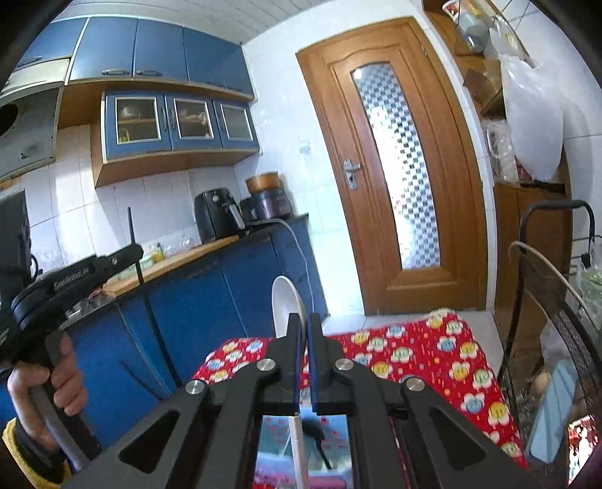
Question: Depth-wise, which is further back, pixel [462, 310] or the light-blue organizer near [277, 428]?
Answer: pixel [462, 310]

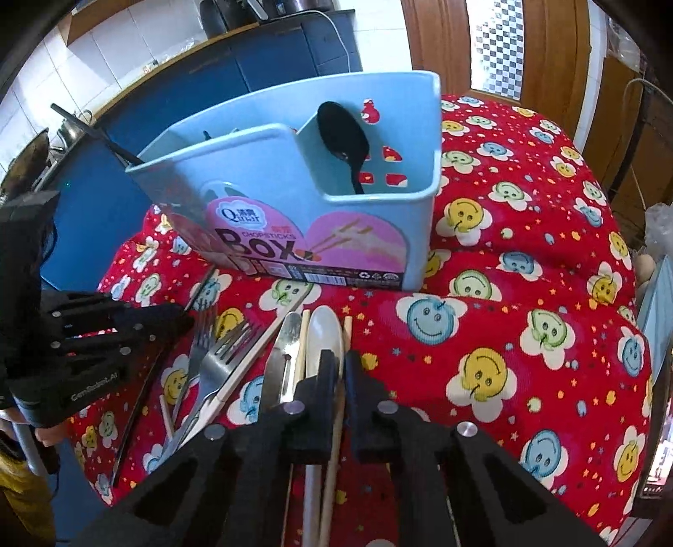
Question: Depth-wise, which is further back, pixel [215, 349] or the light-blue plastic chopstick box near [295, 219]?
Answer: pixel [215, 349]

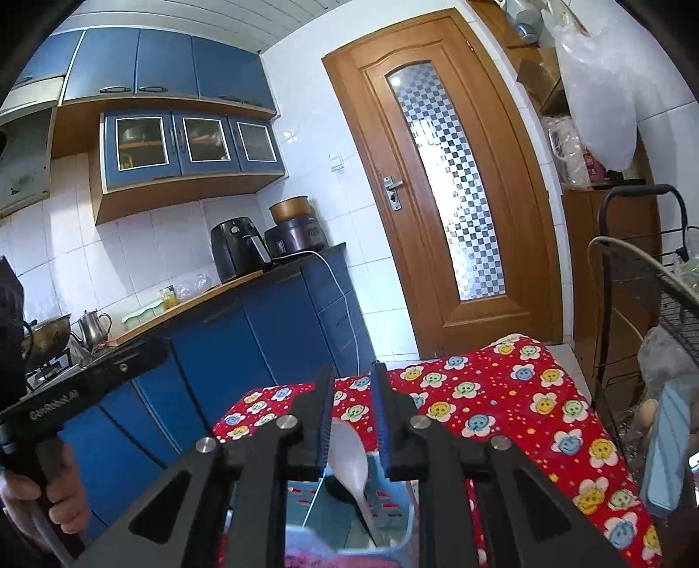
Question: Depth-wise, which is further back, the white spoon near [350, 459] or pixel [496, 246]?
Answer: pixel [496, 246]

